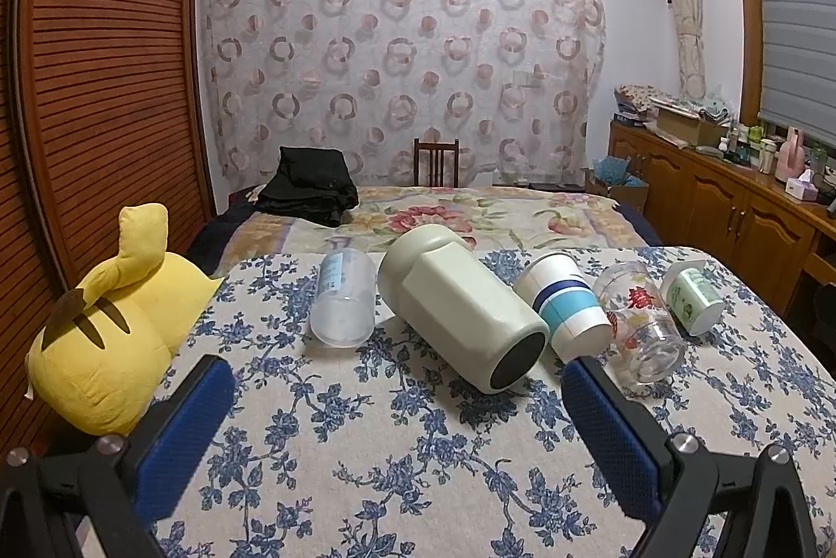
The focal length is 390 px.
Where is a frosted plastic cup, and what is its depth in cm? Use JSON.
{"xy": [344, 301], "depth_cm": 31.3}
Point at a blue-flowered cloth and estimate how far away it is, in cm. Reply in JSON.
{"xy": [365, 500], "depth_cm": 20.1}
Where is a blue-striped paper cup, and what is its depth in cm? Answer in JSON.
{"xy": [552, 284], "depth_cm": 31.0}
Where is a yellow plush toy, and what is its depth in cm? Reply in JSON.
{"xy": [107, 345], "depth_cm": 44.4}
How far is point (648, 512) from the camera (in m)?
0.05
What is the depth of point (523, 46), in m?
1.86
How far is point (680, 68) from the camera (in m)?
1.59
